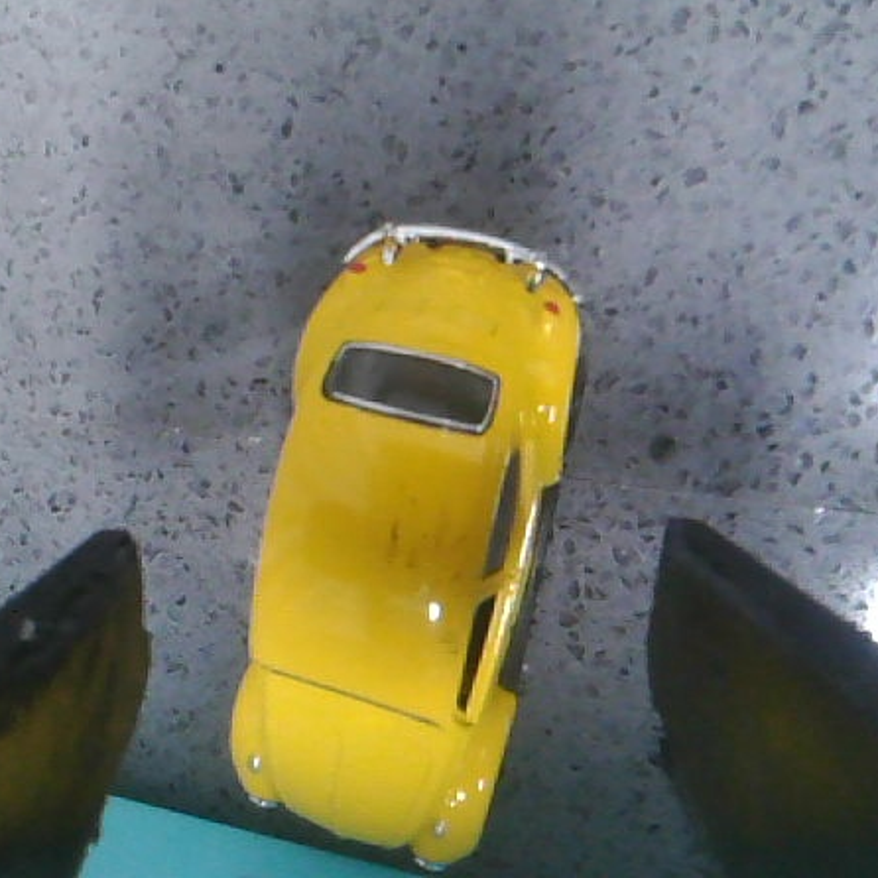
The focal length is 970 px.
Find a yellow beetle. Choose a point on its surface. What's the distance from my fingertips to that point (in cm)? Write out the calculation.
Where the fingertips would meet: pixel (385, 642), depth ~ 11.6 cm
Yellow beetle: pixel (438, 361), depth ~ 14.3 cm
Forward = object depth - fingertip depth = 14.3 - 11.6 = 2.7 cm
Right of the fingertips ~ 0.8 cm
Down from the fingertips ~ -3.4 cm
Total distance = sqrt(forward**2 + right**2 + down**2) = sqrt(2.7**2 + 0.8**2 + (-3.4)**2) = 4.4 cm
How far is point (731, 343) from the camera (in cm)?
15.9
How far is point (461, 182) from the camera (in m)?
0.17
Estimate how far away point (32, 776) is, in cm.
8.4
